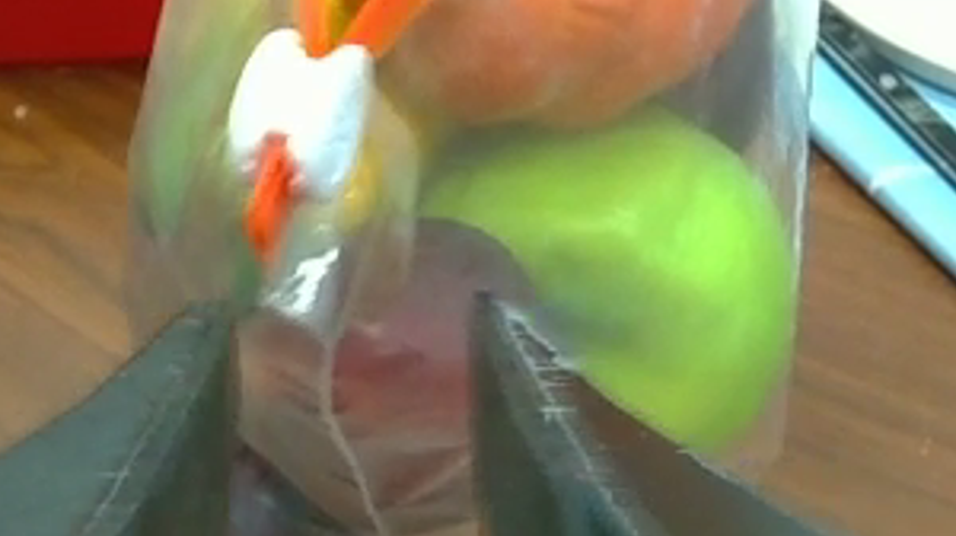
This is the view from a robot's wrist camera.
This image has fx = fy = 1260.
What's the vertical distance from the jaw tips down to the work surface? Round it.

around 0.19 m

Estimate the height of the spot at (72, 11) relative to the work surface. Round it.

around 0.03 m

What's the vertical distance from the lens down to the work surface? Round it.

around 0.32 m

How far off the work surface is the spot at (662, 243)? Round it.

around 0.17 m

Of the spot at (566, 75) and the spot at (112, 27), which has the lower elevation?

the spot at (112, 27)

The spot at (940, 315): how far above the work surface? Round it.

around 0.00 m

